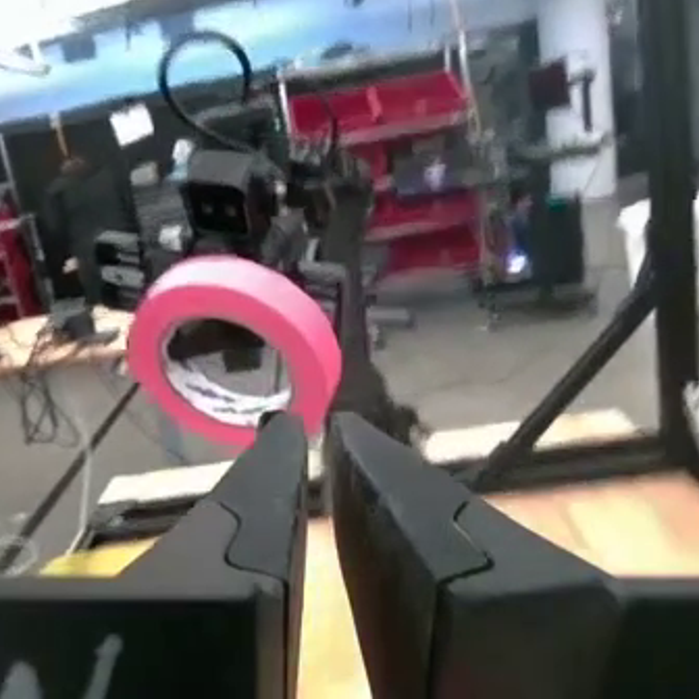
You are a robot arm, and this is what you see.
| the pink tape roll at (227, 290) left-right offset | 2.7 centimeters to the left |
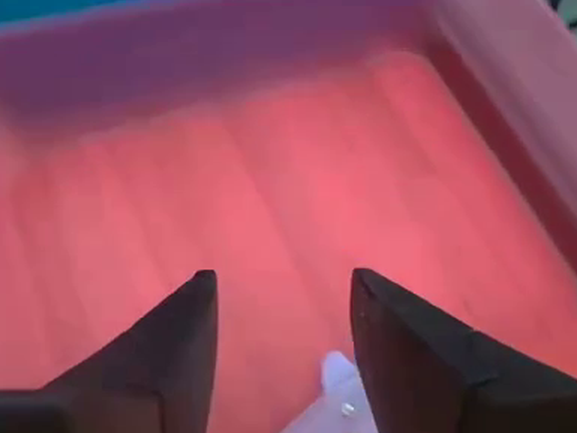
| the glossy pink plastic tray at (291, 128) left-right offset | 1.4 centimeters to the right |
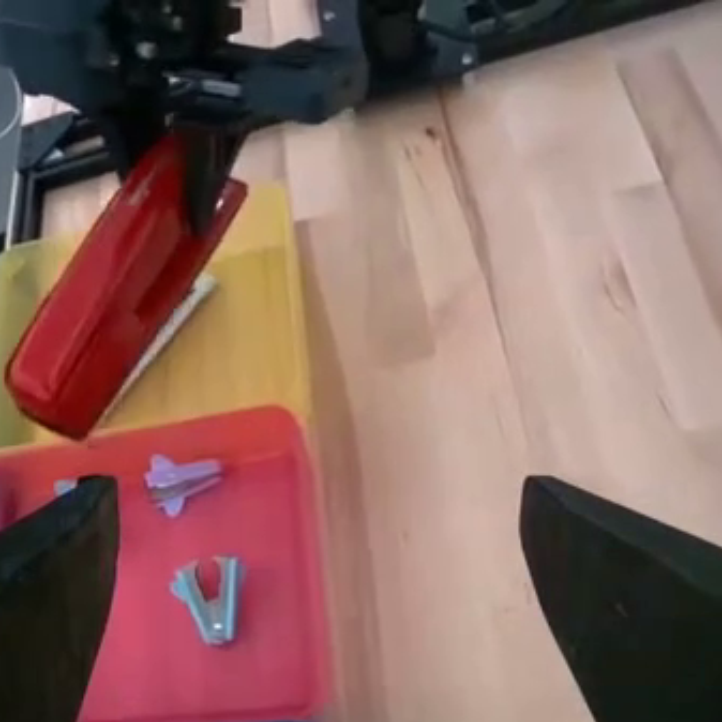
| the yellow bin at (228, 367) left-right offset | 4.1 centimeters to the left |
